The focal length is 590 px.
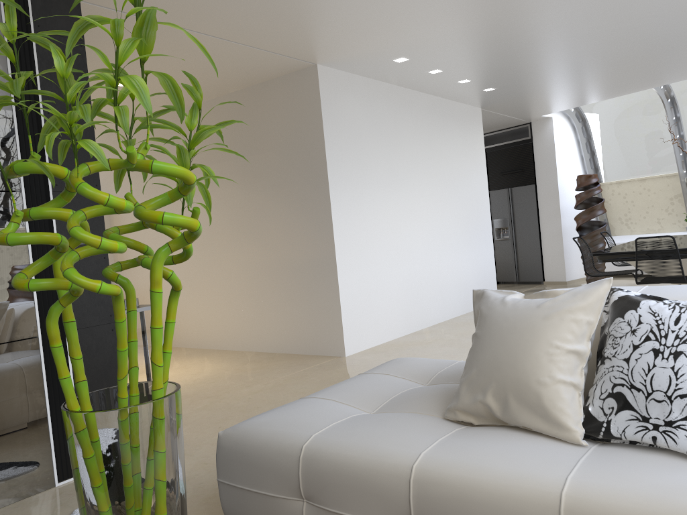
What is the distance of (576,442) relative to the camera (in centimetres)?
182

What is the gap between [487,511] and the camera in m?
1.67

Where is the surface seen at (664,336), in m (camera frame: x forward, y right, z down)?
(1.76, 0.95, 0.23)

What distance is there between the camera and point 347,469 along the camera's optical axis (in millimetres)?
1983

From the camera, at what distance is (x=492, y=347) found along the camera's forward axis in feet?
6.85

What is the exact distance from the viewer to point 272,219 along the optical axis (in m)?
6.37

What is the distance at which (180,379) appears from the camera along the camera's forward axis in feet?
18.4

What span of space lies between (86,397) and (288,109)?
17.5ft

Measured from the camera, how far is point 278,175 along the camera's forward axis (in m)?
6.26

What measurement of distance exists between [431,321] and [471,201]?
206cm

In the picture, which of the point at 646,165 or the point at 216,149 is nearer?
the point at 216,149

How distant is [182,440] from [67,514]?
87.0 inches

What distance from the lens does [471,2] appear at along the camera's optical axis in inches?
181

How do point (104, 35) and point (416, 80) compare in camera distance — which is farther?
point (416, 80)

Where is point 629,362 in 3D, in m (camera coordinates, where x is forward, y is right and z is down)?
(1.80, 0.87, 0.32)

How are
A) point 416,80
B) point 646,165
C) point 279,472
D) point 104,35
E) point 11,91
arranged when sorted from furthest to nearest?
point 646,165 → point 416,80 → point 104,35 → point 279,472 → point 11,91

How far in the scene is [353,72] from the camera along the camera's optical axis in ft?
20.5

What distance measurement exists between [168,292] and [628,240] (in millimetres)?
7824

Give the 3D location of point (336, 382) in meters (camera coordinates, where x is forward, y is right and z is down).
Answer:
(4.90, -0.06, 1.03)

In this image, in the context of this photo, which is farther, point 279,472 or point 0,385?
point 0,385

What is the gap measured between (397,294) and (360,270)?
747 millimetres

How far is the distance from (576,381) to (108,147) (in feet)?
5.05

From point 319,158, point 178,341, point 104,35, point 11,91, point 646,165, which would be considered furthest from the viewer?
point 646,165
